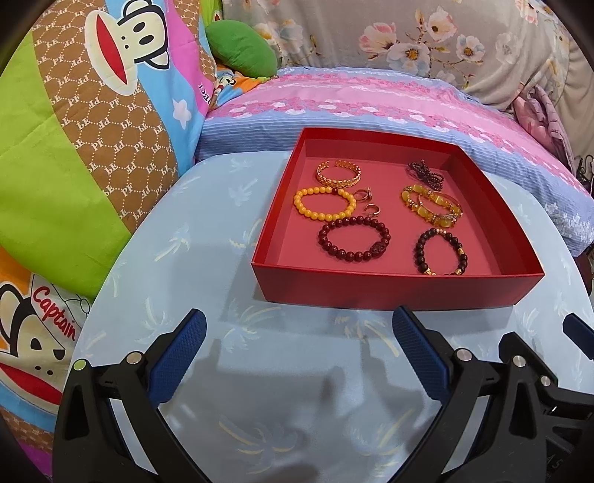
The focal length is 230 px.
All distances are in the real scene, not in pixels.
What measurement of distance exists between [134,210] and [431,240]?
0.36 meters

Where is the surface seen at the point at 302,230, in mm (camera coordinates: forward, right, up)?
(223, 5, 11)

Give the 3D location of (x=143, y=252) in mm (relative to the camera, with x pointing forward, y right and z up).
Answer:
(218, -174, -13)

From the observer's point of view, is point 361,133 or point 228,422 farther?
point 361,133

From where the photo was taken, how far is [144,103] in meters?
0.23

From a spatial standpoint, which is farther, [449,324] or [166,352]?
[449,324]

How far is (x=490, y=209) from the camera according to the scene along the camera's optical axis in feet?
0.63

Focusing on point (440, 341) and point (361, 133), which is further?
point (361, 133)

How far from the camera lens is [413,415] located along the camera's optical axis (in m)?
0.10

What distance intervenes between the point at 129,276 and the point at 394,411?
269 millimetres

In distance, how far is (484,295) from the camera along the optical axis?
12.9 centimetres

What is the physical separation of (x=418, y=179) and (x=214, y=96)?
0.49 metres

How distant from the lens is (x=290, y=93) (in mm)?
513

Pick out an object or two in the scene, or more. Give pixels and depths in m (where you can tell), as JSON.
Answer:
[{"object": "green pillow", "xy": [241, 52], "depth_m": 0.579}, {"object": "yellow-stone bracelet", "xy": [431, 206]}, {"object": "gold cuff", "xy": [338, 173], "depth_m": 0.291}, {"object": "yellow bead bracelet", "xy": [323, 203]}, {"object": "dark red bead bracelet", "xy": [355, 239]}, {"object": "cartoon-monkey cushion", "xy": [93, 130]}]

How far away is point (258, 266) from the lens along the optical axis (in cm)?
13.7

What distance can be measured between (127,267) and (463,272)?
34.4 cm

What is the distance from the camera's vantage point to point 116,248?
222 mm

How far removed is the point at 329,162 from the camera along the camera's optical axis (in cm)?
30.8
